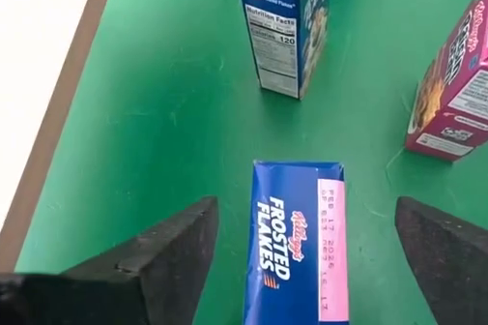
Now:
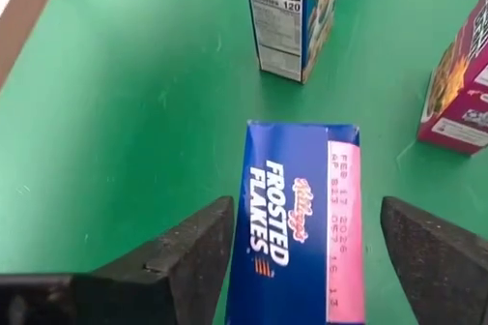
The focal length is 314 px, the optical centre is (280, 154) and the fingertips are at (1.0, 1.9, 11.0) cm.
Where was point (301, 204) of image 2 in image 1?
[297, 232]
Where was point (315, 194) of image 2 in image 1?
[308, 224]
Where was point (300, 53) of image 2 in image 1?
[296, 76]
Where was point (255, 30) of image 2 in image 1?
[255, 57]
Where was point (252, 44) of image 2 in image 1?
[253, 67]
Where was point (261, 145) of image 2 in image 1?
[265, 183]
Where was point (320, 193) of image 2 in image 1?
[312, 223]
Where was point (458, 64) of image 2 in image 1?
[437, 84]
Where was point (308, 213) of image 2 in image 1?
[303, 238]
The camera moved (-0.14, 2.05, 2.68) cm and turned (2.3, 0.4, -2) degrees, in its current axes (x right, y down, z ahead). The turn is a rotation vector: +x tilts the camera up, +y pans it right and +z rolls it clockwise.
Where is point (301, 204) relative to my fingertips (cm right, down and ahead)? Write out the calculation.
Same point in image 1: (297, 232)
Lens distortion: small
With the camera's turn undone = (297, 232) rotated by (-2.3, -0.4, 2) degrees = (292, 246)
Disparity in y = 246 - 204 = 42 px
Pixels from centre = 246 - 154 = 92 px
Depth = (focal length * move down - pixels from centre * move ahead) / disparity = (314 * 2.05 - 92 * 2.68) / 42 = (643.7 - 246.56) / 42 = 397.14 / 42 = 9.5 cm
Right of the camera = (x - centre x) * depth / focal length = (301 - 280) * 9.5 / 314 = 0.6 cm
Down from the camera = (y - centre y) * depth / focal length = (204 - 154) * 9.5 / 314 = 1.5 cm
From the fingertips = (right, down, depth) - fingertips = (0.6, 1.5, 9.5) - (1.0, 1.9, 11.0) = (-0.4, -0.4, -1.5) cm
Would the fingertips close on that exact spot? yes
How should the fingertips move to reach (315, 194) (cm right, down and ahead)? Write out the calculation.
Same point in image 1: (308, 224)
Lens distortion: small
With the camera's turn undone = (308, 224) rotated by (-2.3, -0.4, 2) degrees = (303, 238)
Disparity in y = 238 - 194 = 44 px
Pixels from centre = 238 - 154 = 84 px
Depth = (focal length * move down - pixels from centre * move ahead) / disparity = (314 * 2.05 - 84 * 2.68) / 44 = (643.7 - 225.12) / 44 = 418.58 / 44 = 9.5 cm
Right of the camera = (x - centre x) * depth / focal length = (315 - 280) * 9.5 / 314 = 1.1 cm
Down from the camera = (y - centre y) * depth / focal length = (194 - 154) * 9.5 / 314 = 1.2 cm
From the fingertips = (right, down, depth) - fingertips = (1.1, 1.2, 9.5) - (1.0, 1.9, 11.0) = (0.1, -0.7, -1.5) cm
Would the fingertips close on that exact spot? maybe
